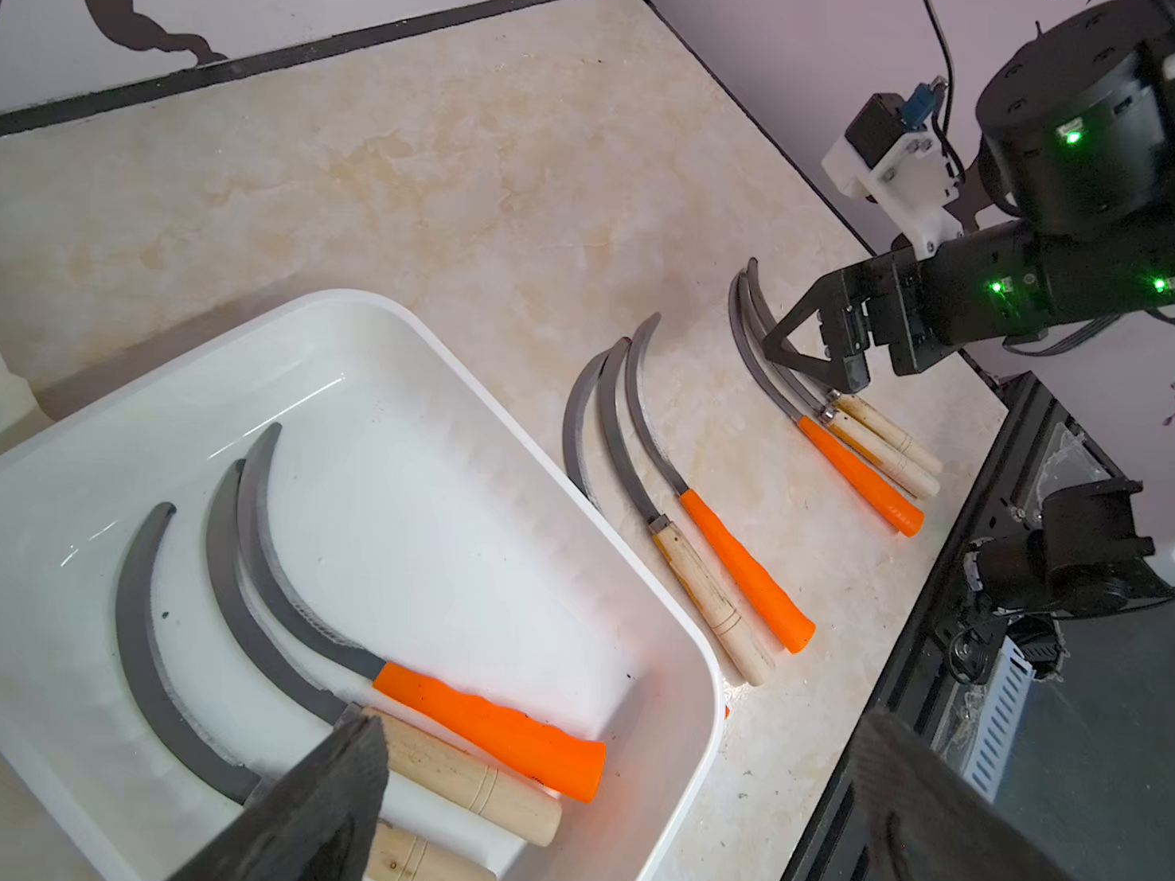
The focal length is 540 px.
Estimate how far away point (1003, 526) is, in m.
0.56
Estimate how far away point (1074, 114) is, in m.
0.21
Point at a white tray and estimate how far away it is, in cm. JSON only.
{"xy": [441, 539], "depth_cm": 36.1}
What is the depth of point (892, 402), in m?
0.58
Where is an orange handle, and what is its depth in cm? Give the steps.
Position in the image: (536, 749)
Opposite edges: (374, 688), (601, 775)
Span in pixels = sqrt((601 - 374)^2 + (775 - 688)^2) = 243 px
Physical span ≈ 14.3 cm
Depth = focal length * physical span / span in pixels = 540 * 14.3 / 243 = 31.8 cm
